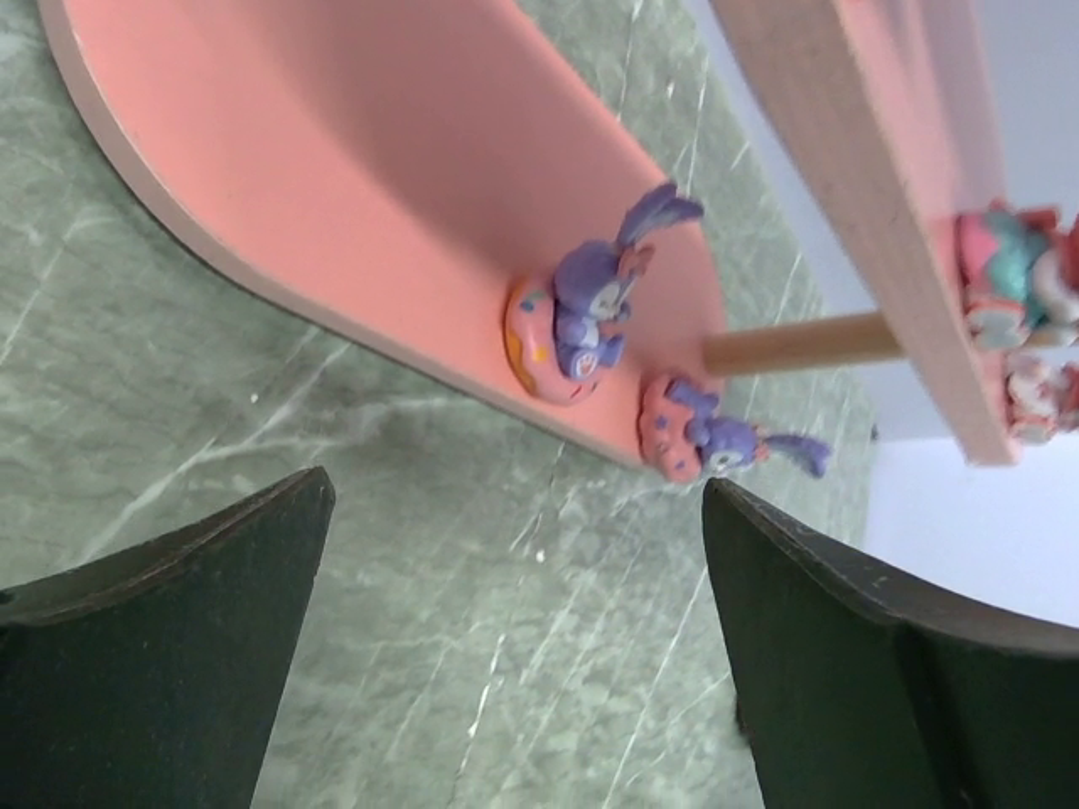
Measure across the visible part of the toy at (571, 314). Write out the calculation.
True size ≈ 8.7 cm
Edges: (528, 392), (634, 206)
Size in pixels = √((634 − 528)² + (392 − 206)²) = 214 px
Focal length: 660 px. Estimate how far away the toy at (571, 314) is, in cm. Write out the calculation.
Depth = focal length × true size ÷ size in pixels = 660 × 8.7 ÷ 214 = 26.8 cm
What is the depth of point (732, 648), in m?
0.123
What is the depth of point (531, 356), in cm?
26.9
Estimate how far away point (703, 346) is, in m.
0.426
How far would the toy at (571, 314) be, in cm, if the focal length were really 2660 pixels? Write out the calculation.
Depth = focal length × true size ÷ size in pixels = 2660 × 8.7 ÷ 214 = 108.1 cm
